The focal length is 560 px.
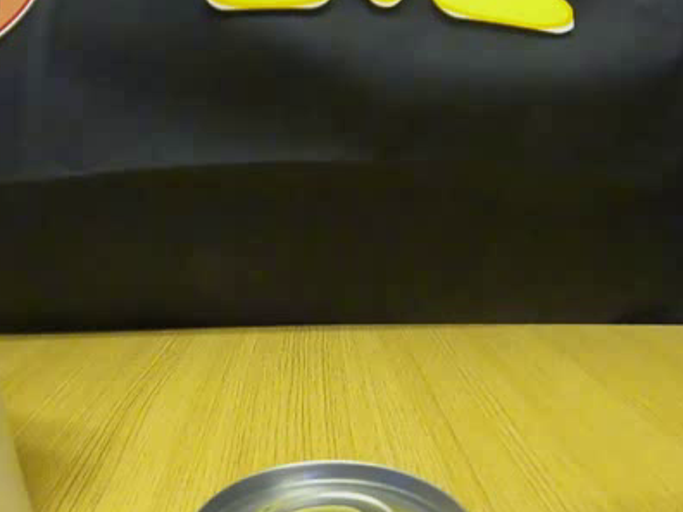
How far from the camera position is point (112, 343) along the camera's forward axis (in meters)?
0.498

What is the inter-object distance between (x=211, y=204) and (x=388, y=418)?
26.3cm

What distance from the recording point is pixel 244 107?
0.461m

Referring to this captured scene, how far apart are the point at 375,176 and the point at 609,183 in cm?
24.1

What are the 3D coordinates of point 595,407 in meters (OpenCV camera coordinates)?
(0.192, 0.121, 0.367)

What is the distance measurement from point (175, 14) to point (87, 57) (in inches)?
3.46

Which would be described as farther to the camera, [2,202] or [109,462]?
[2,202]

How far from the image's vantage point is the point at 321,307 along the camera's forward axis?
54.2cm

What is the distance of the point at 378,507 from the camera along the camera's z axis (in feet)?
0.328

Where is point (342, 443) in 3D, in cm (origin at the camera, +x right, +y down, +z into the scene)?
(0.0, 13.1, 32.2)

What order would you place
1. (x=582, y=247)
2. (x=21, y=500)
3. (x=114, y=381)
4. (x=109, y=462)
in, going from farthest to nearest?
(x=582, y=247), (x=114, y=381), (x=109, y=462), (x=21, y=500)

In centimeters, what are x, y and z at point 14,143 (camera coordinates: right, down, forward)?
(-29.4, -13.5, 43.8)

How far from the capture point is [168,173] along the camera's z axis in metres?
0.464

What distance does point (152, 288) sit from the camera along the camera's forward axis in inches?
20.12

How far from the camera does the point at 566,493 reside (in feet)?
0.840

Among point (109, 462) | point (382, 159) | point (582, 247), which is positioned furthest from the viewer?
point (582, 247)

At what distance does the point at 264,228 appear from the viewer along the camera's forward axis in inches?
19.69

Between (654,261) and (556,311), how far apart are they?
0.452 ft

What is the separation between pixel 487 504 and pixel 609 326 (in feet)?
1.311

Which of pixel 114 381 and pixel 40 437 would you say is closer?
pixel 40 437

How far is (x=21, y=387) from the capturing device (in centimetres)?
40.7

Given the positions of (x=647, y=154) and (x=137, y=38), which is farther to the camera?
(x=647, y=154)

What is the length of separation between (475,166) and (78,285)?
0.396 meters
